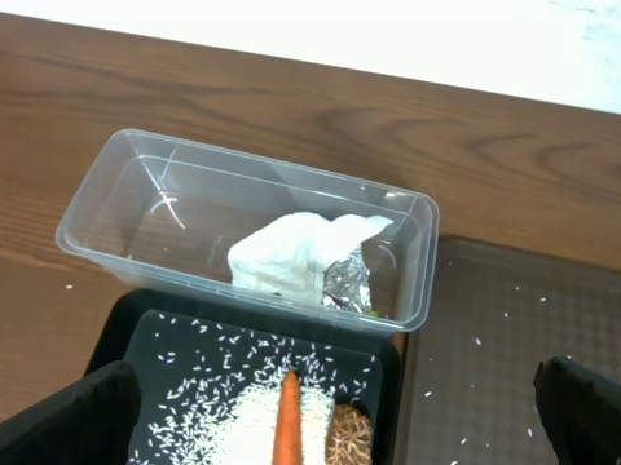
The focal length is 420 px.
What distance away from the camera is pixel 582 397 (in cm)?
7.5

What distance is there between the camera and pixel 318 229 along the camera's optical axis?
437 mm

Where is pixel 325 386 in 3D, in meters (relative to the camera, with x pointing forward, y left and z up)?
(0.402, -0.015, -0.148)

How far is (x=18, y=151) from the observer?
517mm

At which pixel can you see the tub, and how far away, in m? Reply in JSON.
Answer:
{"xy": [104, 212], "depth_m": 0.411}

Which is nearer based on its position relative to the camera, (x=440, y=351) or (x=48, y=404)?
(x=48, y=404)

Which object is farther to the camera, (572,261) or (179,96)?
(179,96)

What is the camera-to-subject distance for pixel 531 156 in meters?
0.533

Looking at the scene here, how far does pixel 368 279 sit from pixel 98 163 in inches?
11.02

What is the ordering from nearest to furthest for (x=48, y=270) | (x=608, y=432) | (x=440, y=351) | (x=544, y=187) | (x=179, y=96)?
(x=608, y=432) → (x=440, y=351) → (x=48, y=270) → (x=544, y=187) → (x=179, y=96)

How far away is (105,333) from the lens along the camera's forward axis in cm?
38.6

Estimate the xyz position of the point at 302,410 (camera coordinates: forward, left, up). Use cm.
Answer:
(39.2, 0.7, -16.6)

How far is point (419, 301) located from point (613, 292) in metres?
0.271

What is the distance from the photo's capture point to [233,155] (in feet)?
1.340

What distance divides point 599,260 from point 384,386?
0.300 meters

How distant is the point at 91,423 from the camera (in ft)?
0.266

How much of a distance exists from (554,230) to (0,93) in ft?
2.329

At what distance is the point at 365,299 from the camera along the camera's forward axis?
16.87 inches
